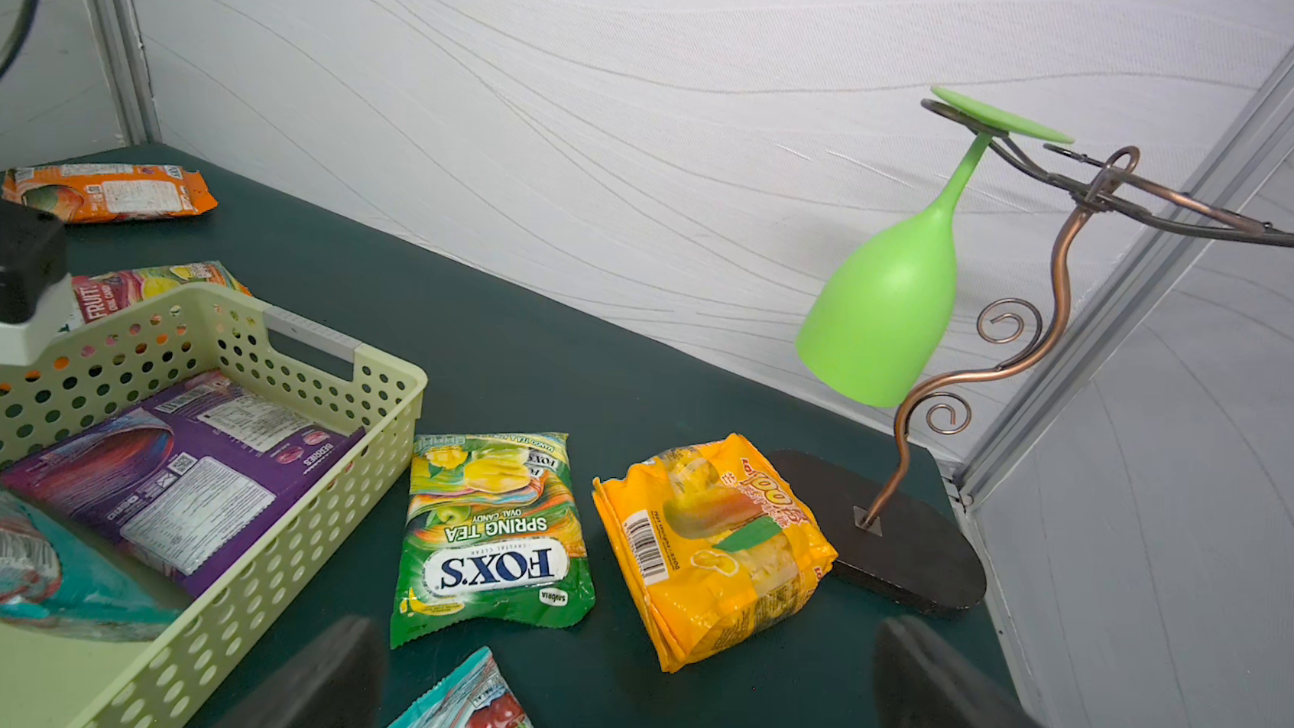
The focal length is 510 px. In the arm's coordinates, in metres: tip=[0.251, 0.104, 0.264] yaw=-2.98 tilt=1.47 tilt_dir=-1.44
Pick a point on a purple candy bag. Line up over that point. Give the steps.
Purple candy bag: pixel (186, 482)
Spot straight below the gripper: below the image
Offset right in the image ≈ -0.240 m
Offset up in the image ≈ 0.193 m
Image right, in the arm's axes = (cos(yaw), sin(yaw)) = (cos(-2.98), sin(-2.98)) = (-0.987, -0.161)
Image up, in the arm's axes = (-sin(yaw), cos(yaw)) = (0.161, -0.987)
Move = offset right * image right + offset up * image up = -0.240 * (-0.987, -0.161) + 0.193 * (0.161, -0.987) = (0.268, -0.152) m
New position = tip + move = (0.251, 0.104) + (0.268, -0.152) = (0.519, -0.048) m
Length of the move = sqrt(0.268^2 + (-0.152)^2) = 0.308 m
Lined up to begin with (within 0.02 m)? 0.308 >= 0.02, so no
